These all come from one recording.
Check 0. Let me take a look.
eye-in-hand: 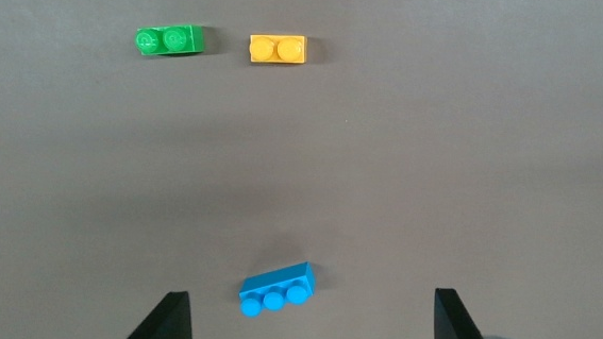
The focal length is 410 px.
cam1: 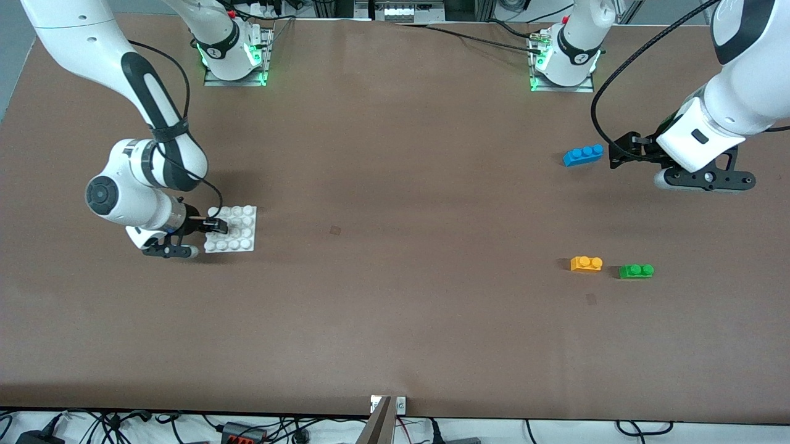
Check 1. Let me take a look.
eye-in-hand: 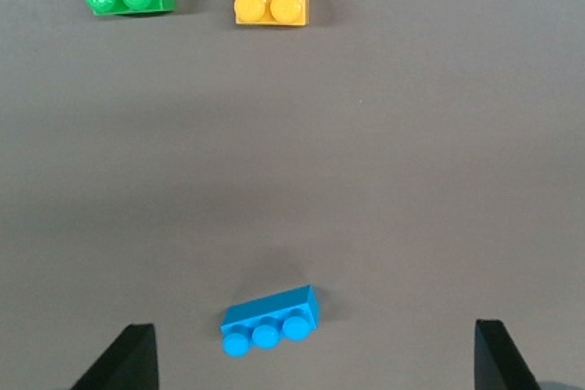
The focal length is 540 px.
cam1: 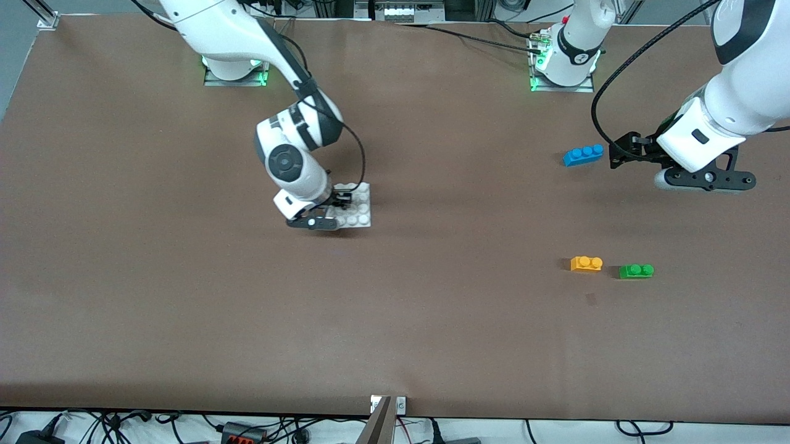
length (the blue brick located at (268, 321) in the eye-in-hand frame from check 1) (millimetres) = 101
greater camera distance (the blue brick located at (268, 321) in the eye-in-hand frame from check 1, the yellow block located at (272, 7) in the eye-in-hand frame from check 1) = blue brick
